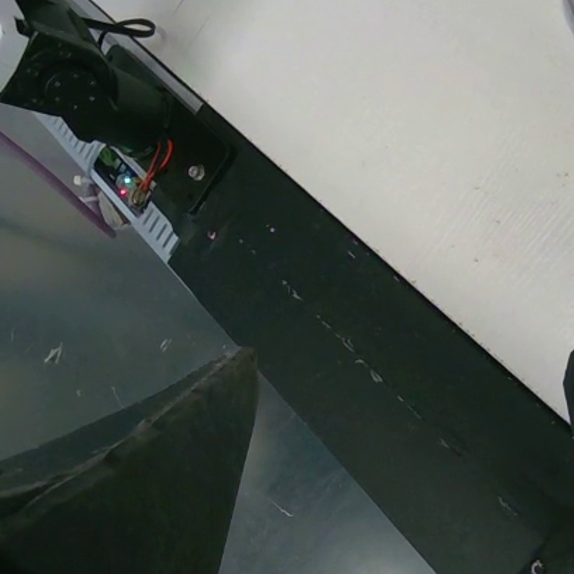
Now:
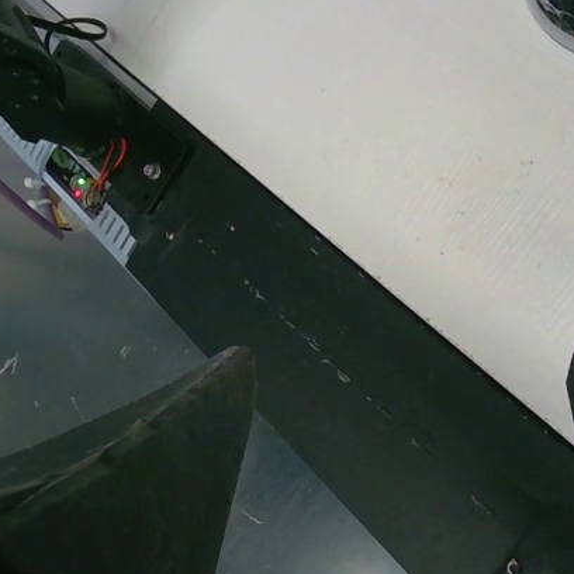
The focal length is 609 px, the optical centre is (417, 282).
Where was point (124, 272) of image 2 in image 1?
[166, 269]
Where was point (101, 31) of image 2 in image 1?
[151, 30]
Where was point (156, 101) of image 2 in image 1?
[202, 105]
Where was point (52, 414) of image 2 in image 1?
[93, 403]
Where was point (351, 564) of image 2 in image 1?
[377, 560]
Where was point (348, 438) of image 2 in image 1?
[379, 436]
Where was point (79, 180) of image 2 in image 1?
[125, 179]
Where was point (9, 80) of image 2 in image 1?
[67, 84]
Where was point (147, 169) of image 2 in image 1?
[191, 171]
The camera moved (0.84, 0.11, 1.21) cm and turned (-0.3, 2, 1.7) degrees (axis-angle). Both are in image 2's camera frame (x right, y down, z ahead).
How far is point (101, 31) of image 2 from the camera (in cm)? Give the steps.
Same point in image 1: (151, 30)
Lens distortion: small
Corrected for the turn = (151, 30) rotated by (0.3, -2, -1.7) degrees = (117, 31)
Disparity in x = 117 − 101 = 16 px
Pixels from centre = 117 − 417 = -300 px
Depth = (focal length × move right − pixels from centre × move ahead) / disparity = (609 × 0.84 − (-300) × 1.21) / 16 = (511.56 − (-363)) / 16 = 874.56 / 16 = 54.7 cm
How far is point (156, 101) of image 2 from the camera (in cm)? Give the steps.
Same point in image 1: (202, 105)
Lens distortion: small
Corrected for the turn = (202, 105) rotated by (0.3, -2, -1.7) degrees = (172, 106)
Disparity in x = 172 − 156 = 16 px
Pixels from centre = 172 − 417 = -245 px
Depth = (focal length × move right − pixels from centre × move ahead) / disparity = (609 × 0.84 − (-245) × 1.21) / 16 = (511.56 − (-296.45)) / 16 = 808.01 / 16 = 50.5 cm
